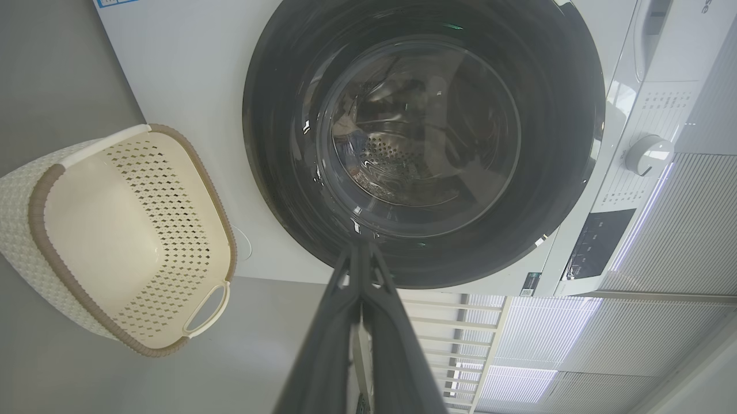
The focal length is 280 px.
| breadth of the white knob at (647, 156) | 5.6 centimeters |
